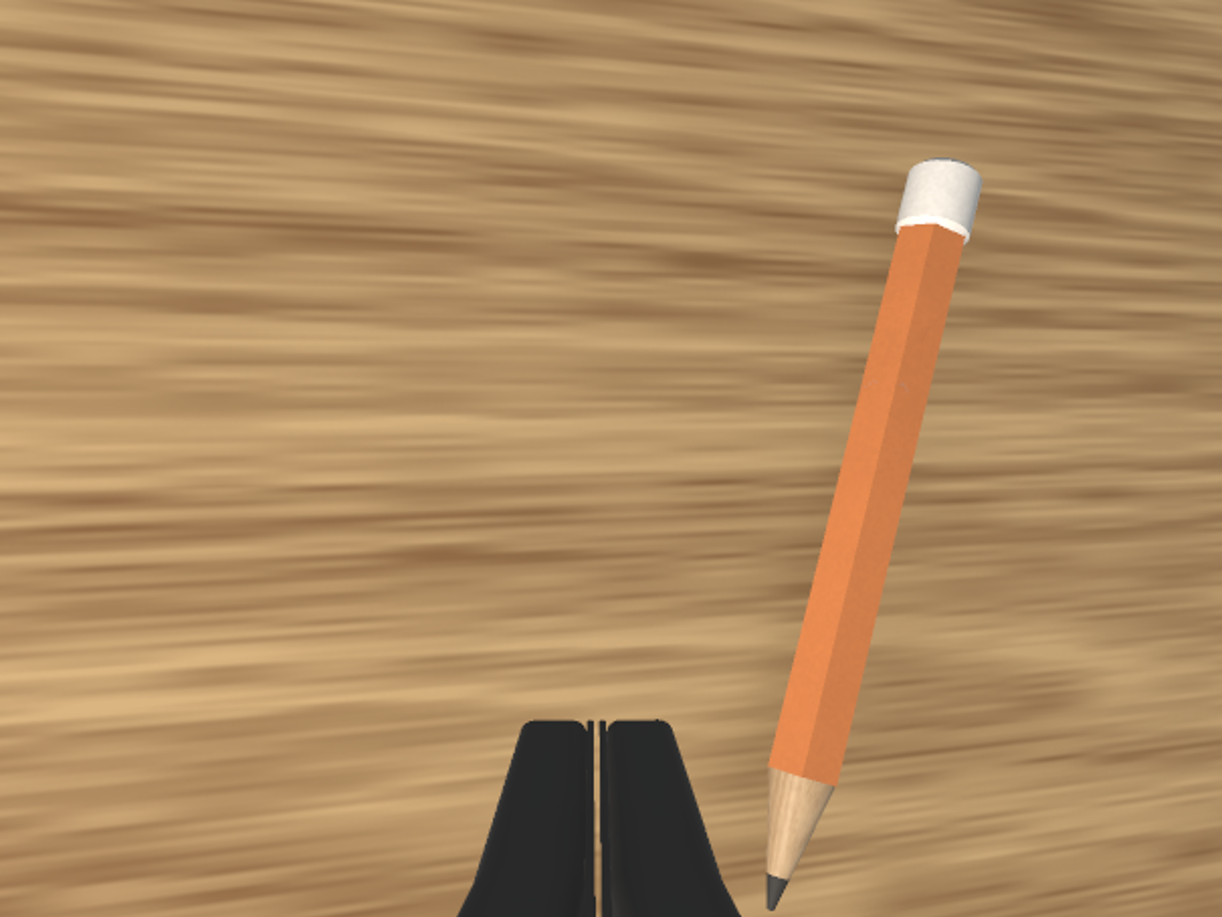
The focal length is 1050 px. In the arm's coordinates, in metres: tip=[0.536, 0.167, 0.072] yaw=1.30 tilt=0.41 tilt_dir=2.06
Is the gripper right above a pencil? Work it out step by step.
Pencil: pixel (865, 510)
Where the gripper would land: (541, 780)
Offset right in the picture ≈ 0.043 m
Offset up in the picture ≈ 0.036 m
Picture right, in the arm's axes = (cos(yaw), sin(yaw)) = (cos(1.30), sin(1.30)) = (0.267, 0.964)
Picture up, in the arm's axes = (-sin(yaw), cos(yaw)) = (-0.964, 0.267)
Move = offset right × picture right + offset up × picture up = 0.043 × (0.267, 0.964) + 0.036 × (-0.964, 0.267) = (-0.023, 0.051) m
New position = tip + move = (0.536, 0.167) + (-0.023, 0.051) = (0.513, 0.218) m
Distance to move = √((-0.023)² + 0.051²) = 0.056 m
Lined up (within 0.02 m)? 0.056 ≥ 0.02, so no
